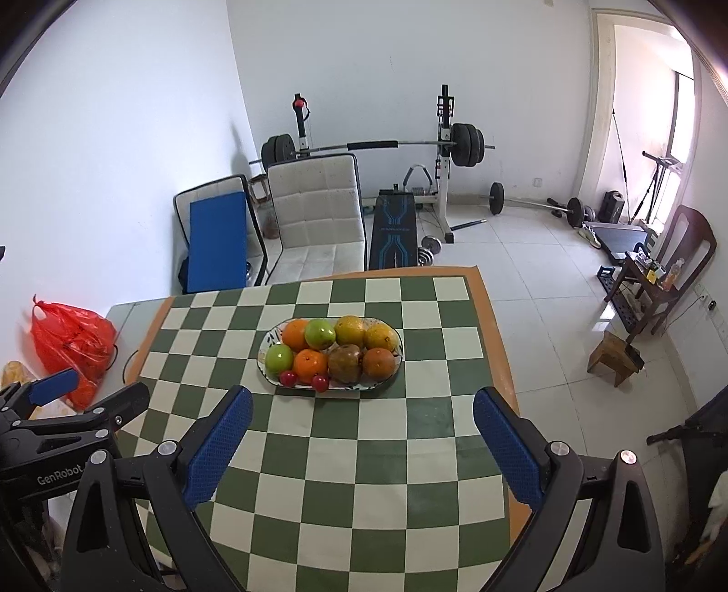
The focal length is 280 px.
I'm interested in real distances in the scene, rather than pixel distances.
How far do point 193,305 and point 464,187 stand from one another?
2.329 m

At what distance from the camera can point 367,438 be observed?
423 mm

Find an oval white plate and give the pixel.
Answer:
[269, 339]

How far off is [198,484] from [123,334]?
887 mm

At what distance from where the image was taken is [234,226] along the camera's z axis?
3.543 ft

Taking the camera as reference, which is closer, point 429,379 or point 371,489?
point 371,489

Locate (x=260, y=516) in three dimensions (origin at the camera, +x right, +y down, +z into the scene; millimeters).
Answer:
(-162, 330, 337)

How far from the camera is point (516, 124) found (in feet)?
5.549

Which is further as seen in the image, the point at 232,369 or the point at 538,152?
the point at 538,152

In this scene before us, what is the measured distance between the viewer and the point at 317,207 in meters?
1.180

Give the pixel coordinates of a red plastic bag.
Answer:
[73, 342]

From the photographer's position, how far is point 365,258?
1.218 meters

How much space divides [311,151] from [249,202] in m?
0.897

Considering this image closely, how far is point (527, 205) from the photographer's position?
2256 millimetres

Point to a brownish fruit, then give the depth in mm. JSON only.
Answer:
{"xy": [345, 363], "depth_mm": 448}

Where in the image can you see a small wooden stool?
(614, 358)

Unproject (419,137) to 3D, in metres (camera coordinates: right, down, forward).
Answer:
(0.461, -1.359, 1.896)

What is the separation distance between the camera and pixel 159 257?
40.23 inches

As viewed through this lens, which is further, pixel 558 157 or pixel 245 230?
pixel 558 157

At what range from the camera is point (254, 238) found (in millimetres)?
1245

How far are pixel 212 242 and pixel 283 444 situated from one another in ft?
3.254
